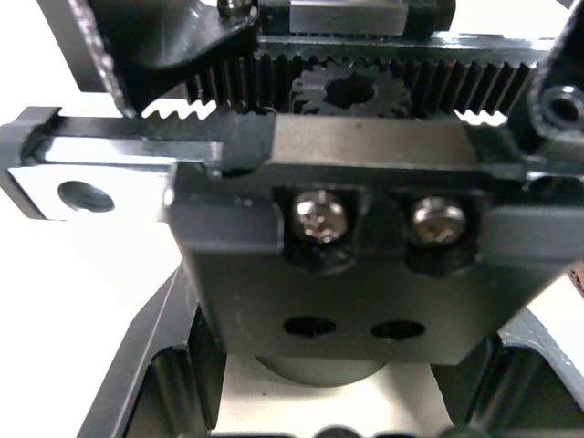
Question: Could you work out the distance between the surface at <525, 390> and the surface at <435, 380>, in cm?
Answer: 2.1 centimetres

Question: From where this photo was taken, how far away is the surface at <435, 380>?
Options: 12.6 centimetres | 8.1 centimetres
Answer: 8.1 centimetres

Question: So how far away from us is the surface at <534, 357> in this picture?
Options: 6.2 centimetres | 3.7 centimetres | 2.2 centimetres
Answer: 6.2 centimetres

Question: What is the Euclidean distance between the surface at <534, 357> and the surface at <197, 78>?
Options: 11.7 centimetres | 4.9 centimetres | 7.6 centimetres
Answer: 7.6 centimetres

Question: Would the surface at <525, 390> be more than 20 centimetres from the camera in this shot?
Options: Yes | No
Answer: No

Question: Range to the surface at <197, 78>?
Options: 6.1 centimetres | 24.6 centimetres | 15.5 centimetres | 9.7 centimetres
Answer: 6.1 centimetres

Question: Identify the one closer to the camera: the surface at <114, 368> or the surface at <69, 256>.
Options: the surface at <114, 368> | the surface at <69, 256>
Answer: the surface at <114, 368>

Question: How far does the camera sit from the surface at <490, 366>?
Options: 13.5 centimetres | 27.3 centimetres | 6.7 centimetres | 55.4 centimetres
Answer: 6.7 centimetres

